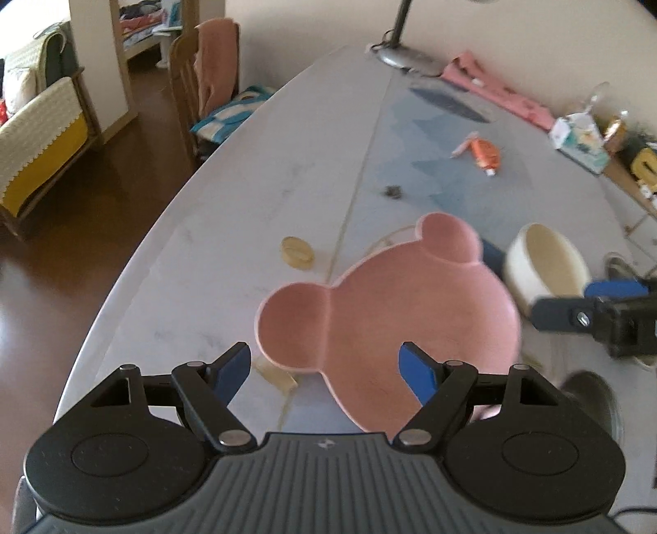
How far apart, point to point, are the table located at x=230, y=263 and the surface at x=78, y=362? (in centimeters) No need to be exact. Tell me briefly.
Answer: About 18 cm apart.
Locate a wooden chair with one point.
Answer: x=193, y=86
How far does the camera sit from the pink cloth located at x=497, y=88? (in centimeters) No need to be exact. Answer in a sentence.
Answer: I'd say 70 cm.
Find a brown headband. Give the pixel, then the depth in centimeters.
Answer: I can't tell, because I don't see any brown headband.
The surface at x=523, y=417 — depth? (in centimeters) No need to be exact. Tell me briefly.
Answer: Roughly 6 cm from the viewpoint.
